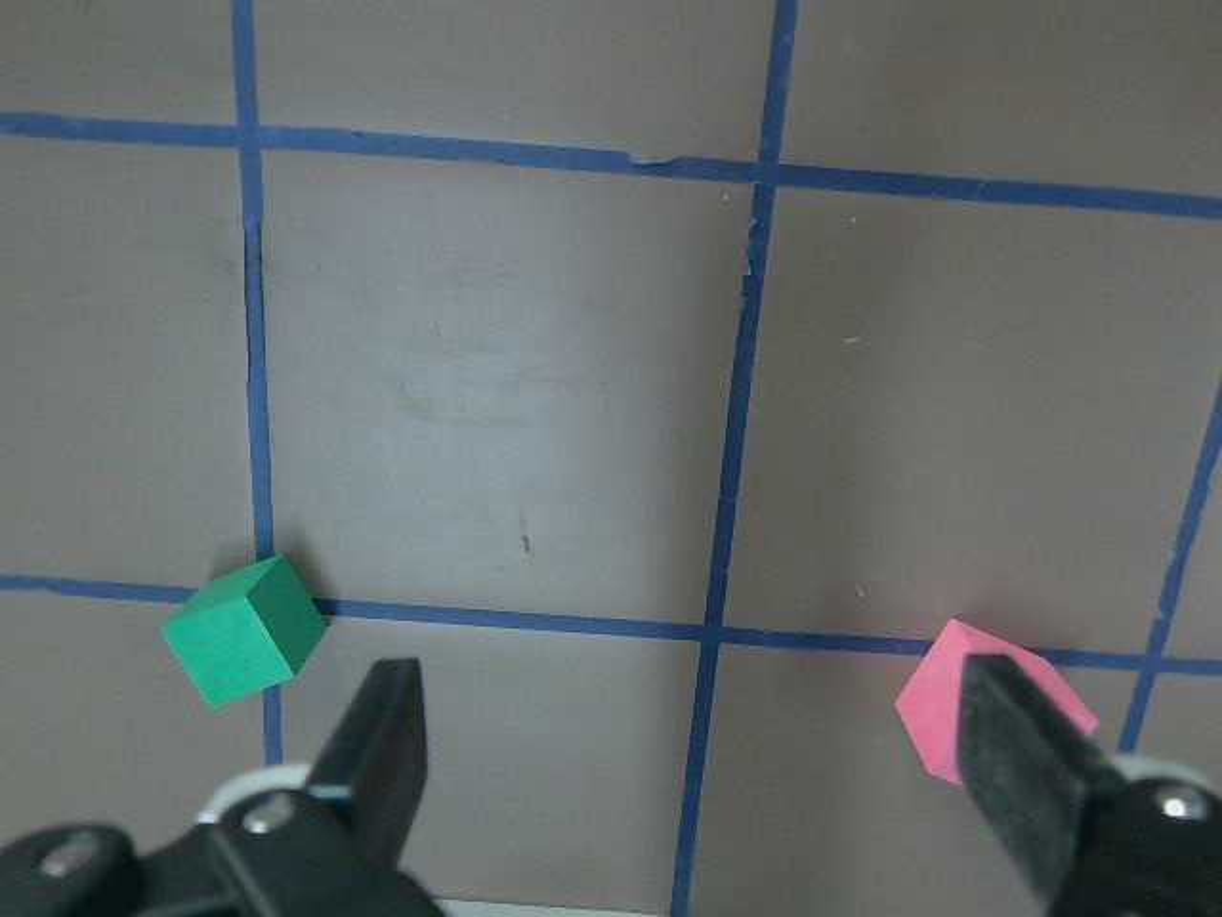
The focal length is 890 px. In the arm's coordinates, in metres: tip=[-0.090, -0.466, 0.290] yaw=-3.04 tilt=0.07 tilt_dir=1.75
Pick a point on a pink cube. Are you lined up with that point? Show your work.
Pink cube: at (927, 705)
Spot straight below the gripper: (659, 373)
Gap right in the picture ≈ 0.135 m
Gap up in the picture ≈ -0.170 m
Picture right, in the arm's axes = (cos(yaw), sin(yaw)) = (cos(-3.04), sin(-3.04)) = (-0.995, -0.101)
Picture up, in the arm's axes = (-sin(yaw), cos(yaw)) = (0.101, -0.995)
Move = gap right * picture right + gap up * picture up = 0.135 * (-0.995, -0.101) + (-0.170) * (0.101, -0.995) = (-0.151, 0.156) m
Goal = tip + move = (-0.090, -0.466) + (-0.151, 0.156) = (-0.241, -0.310) m
Length of the move = sqrt((-0.151)^2 + 0.156^2) = 0.217 m
Lined up (within 0.02 m)? 0.217 >= 0.02, so no
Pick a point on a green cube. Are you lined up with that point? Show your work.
Green cube: at (243, 635)
Spot straight below the gripper: (659, 373)
Gap right in the picture ≈ -0.201 m
Gap up in the picture ≈ -0.116 m
Picture right, in the arm's axes = (cos(yaw), sin(yaw)) = (cos(-3.04), sin(-3.04)) = (-0.995, -0.101)
Picture up, in the arm's axes = (-sin(yaw), cos(yaw)) = (0.101, -0.995)
Move = gap right * picture right + gap up * picture up = -0.201 * (-0.995, -0.101) + (-0.116) * (0.101, -0.995) = (0.188, 0.136) m
Goal = tip + move = (-0.090, -0.466) + (0.188, 0.136) = (0.098, -0.330) m
Length of the move = sqrt(0.188^2 + 0.136^2) = 0.232 m
Lined up (within 0.02 m)? 0.232 >= 0.02, so no
